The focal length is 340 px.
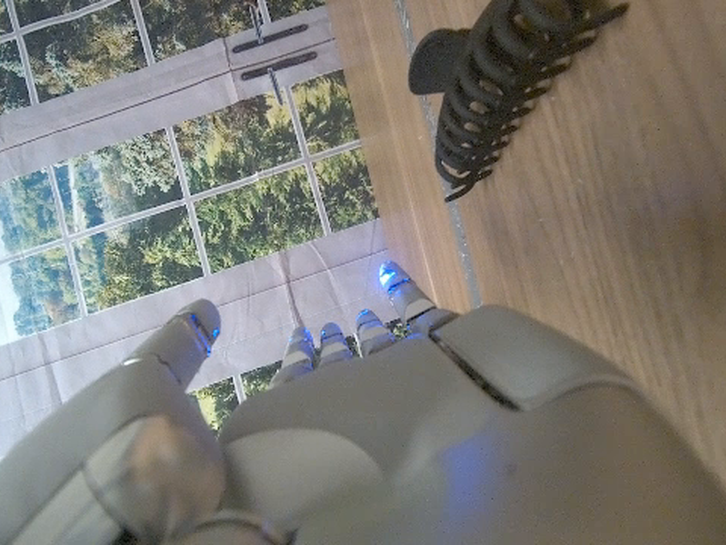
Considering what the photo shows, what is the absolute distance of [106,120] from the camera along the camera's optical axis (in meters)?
0.488

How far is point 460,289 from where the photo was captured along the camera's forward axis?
0.300m

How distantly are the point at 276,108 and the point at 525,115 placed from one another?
0.442 metres

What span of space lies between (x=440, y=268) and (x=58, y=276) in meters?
0.548

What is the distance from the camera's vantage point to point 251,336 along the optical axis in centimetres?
49.0

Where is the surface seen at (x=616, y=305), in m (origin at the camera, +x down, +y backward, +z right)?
(0.013, -0.152, 0.102)

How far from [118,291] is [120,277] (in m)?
0.019

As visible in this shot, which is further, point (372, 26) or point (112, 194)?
point (112, 194)

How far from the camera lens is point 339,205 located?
0.526 meters

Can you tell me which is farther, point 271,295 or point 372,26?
point 271,295

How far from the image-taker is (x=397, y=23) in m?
0.291

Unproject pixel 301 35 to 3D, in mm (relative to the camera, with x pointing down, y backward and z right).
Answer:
(-342, -533, -100)

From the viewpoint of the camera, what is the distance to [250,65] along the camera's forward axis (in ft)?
1.704

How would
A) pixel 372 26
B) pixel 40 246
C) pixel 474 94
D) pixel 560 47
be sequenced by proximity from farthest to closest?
pixel 40 246 > pixel 372 26 > pixel 474 94 > pixel 560 47

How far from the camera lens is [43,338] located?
44.6 cm

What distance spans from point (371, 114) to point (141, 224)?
0.370 meters

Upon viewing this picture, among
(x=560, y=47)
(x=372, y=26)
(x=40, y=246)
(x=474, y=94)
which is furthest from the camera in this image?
(x=40, y=246)

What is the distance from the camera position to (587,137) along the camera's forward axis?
5.74 inches

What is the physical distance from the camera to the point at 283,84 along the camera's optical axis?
0.525 meters

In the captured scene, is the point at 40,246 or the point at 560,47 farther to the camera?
the point at 40,246

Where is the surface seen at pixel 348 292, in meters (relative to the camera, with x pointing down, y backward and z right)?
(0.029, -0.518, -0.025)

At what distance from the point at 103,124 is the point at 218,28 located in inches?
9.02

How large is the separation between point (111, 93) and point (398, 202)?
482 mm
